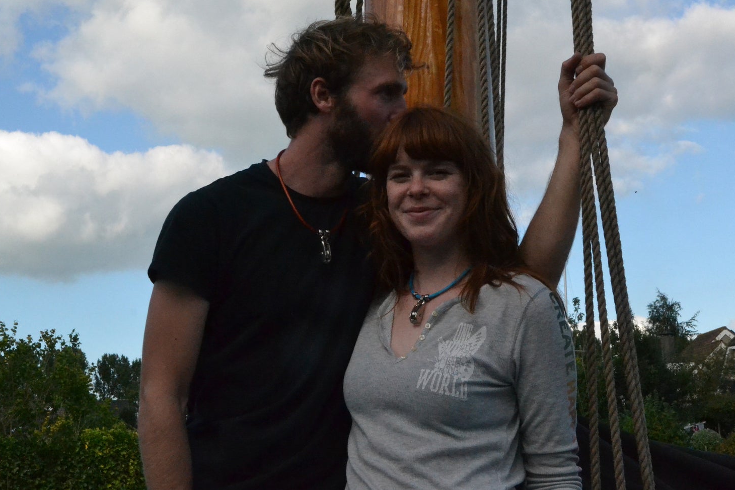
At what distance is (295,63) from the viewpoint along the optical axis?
6.49ft

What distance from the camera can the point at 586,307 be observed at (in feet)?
6.86

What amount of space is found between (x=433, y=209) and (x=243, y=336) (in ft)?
1.47

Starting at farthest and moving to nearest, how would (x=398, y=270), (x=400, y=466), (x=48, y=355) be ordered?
1. (x=48, y=355)
2. (x=398, y=270)
3. (x=400, y=466)

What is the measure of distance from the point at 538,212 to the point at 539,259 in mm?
121

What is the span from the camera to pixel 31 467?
961 centimetres

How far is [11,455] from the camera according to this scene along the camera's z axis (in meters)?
9.56

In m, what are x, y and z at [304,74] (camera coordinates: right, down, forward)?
(-0.14, -0.38, 1.95)

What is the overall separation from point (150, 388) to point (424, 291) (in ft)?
1.80

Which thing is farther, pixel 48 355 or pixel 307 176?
pixel 48 355

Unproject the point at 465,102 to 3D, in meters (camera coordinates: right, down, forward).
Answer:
(0.26, -0.38, 2.34)

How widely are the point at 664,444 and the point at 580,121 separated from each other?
115 centimetres

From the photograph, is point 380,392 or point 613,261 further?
point 613,261

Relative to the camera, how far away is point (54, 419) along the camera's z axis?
56.9 feet

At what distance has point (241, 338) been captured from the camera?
5.70 ft

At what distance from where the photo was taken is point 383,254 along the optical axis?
1.79m

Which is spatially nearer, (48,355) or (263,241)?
(263,241)

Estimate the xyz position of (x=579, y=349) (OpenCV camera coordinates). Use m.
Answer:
(3.91, 1.93, 16.41)

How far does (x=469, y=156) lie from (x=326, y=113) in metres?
0.38

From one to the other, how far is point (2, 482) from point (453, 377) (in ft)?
30.3

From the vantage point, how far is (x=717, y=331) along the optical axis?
48653mm

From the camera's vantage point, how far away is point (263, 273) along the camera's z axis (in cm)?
176

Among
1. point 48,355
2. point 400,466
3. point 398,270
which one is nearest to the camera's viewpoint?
point 400,466
